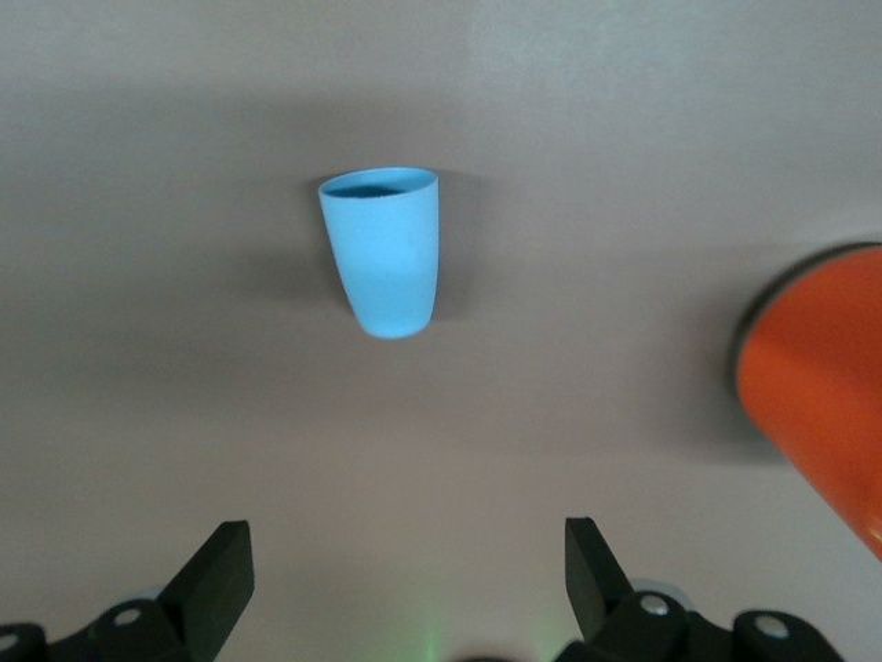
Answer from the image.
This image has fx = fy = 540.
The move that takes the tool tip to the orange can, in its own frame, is 26 cm to the right, 2 cm up and 20 cm forward.
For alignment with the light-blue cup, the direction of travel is left.
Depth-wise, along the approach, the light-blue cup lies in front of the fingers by 17 cm.
